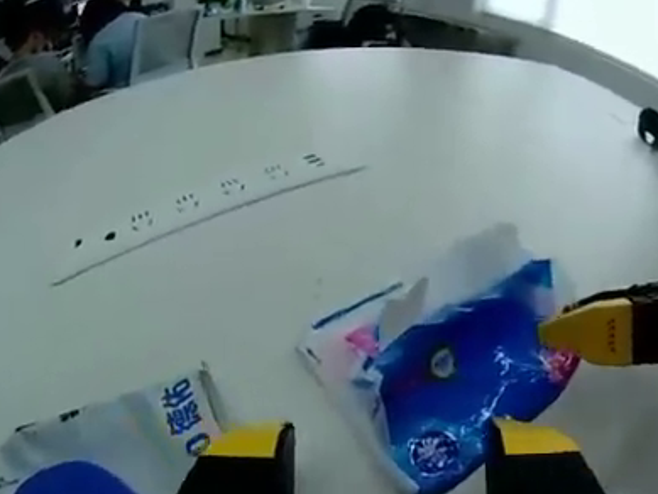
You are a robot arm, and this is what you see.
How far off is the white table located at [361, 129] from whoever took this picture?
16.0 inches

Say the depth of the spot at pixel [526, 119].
20.0 inches

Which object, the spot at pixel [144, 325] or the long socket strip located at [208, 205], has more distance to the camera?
the long socket strip located at [208, 205]

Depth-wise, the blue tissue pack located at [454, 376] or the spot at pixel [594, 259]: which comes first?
the blue tissue pack located at [454, 376]

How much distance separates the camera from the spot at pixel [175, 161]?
13.8 inches

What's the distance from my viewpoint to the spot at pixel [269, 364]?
7.0 inches

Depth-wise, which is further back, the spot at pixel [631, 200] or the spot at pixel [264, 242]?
the spot at pixel [631, 200]

